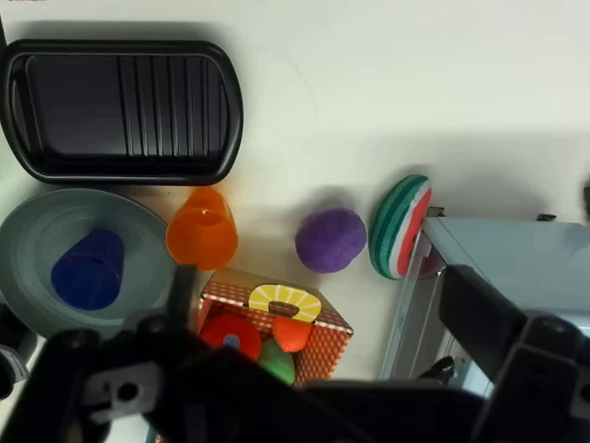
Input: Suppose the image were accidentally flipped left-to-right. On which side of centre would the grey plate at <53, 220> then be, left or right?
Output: Right.
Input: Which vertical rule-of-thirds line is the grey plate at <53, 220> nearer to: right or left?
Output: Left.
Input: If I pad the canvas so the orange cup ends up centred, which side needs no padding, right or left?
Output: Right.
